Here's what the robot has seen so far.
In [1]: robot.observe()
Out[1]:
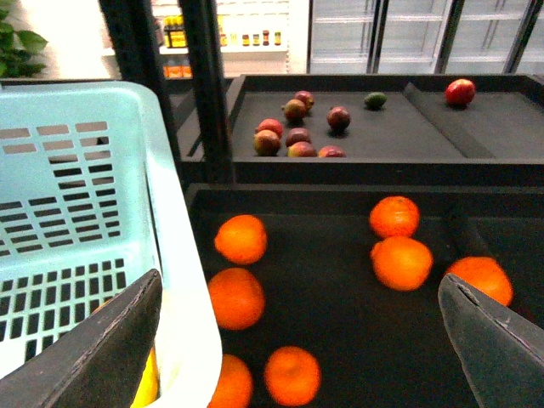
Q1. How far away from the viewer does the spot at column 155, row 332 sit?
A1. 95 mm

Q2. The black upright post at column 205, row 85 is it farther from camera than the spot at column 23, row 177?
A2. yes

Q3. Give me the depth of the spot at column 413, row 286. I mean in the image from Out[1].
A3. 571 mm

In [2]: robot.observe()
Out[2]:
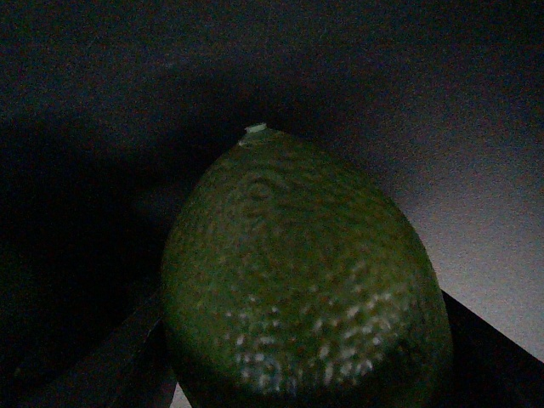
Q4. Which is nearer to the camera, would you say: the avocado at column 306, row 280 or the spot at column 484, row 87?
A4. the avocado at column 306, row 280

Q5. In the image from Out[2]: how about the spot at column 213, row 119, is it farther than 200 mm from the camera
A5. no

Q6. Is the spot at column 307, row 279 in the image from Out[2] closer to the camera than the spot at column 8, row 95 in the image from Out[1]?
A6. yes

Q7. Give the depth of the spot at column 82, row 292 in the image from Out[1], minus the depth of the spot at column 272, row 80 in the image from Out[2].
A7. 260 mm

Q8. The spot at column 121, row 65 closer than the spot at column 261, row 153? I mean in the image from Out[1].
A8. yes

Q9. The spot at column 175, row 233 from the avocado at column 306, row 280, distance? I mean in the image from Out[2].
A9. 32 mm

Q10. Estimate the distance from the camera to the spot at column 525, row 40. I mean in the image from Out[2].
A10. 102 mm

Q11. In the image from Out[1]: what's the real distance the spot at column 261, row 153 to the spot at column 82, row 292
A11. 574 mm

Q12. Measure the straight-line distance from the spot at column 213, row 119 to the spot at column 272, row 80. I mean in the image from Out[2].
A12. 22 mm

